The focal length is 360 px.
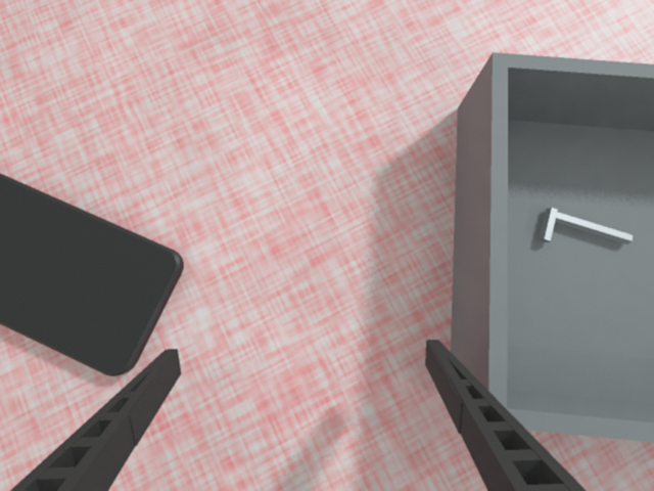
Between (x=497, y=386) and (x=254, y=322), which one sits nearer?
(x=497, y=386)

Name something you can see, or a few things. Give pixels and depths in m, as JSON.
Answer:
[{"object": "phone", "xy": [80, 279], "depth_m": 0.189}, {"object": "hex key", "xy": [579, 225], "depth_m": 0.192}]

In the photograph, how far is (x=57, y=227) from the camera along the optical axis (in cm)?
19.4

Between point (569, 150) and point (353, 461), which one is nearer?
point (353, 461)

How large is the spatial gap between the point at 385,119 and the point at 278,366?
15.0 centimetres

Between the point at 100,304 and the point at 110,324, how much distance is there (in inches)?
0.47

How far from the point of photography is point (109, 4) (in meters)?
0.23

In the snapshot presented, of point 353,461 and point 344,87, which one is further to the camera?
point 344,87

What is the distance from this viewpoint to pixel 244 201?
0.670 feet

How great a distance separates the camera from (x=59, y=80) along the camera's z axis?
0.22 metres

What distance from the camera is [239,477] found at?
17.9cm

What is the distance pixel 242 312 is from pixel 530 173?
17.5cm

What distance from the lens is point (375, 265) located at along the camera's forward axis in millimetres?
197

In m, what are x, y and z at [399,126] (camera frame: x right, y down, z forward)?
(0.042, -0.069, 0.211)

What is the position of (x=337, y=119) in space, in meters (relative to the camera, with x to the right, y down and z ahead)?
(0.006, -0.074, 0.212)

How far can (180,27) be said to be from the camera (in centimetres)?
22.4

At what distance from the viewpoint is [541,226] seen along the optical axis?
197 millimetres

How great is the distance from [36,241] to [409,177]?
20.4cm
